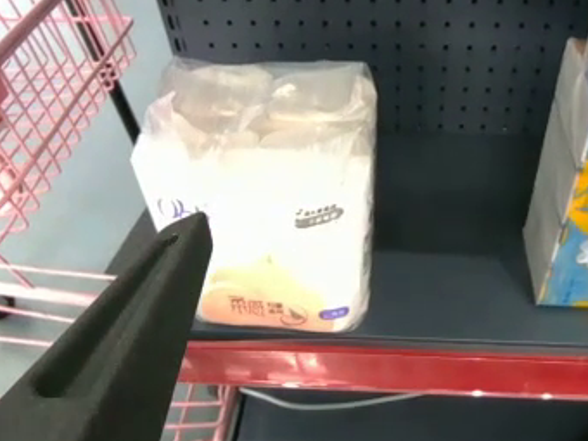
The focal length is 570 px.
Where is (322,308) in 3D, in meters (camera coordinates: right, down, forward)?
(0.024, 0.071, 0.456)

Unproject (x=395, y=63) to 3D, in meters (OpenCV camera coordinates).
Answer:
(0.109, -0.168, 0.609)

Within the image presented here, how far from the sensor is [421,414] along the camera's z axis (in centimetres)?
85.2

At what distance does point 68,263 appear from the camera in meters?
1.329

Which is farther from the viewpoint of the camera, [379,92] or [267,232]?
[379,92]

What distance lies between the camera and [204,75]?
48.2cm

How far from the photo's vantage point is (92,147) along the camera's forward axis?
1.586m

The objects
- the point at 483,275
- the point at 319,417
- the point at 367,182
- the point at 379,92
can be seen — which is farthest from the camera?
the point at 319,417

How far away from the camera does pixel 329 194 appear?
1.275ft

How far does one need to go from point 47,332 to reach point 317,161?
3.276 feet

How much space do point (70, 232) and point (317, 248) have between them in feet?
3.635

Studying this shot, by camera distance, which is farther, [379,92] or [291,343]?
[379,92]

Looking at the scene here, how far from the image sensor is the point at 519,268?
503mm

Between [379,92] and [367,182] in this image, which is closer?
[367,182]

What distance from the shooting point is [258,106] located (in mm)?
441

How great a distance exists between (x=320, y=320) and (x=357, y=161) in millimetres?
145

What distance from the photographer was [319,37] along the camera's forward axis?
610mm

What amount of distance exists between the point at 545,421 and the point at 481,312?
46.7cm

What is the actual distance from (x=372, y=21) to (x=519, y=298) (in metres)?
0.314

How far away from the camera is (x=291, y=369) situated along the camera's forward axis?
1.576ft

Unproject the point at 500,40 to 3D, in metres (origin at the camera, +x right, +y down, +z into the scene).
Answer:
(0.211, -0.184, 0.567)

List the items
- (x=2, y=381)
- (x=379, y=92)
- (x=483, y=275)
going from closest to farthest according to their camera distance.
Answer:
(x=483, y=275)
(x=379, y=92)
(x=2, y=381)

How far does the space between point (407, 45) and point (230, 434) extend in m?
0.637
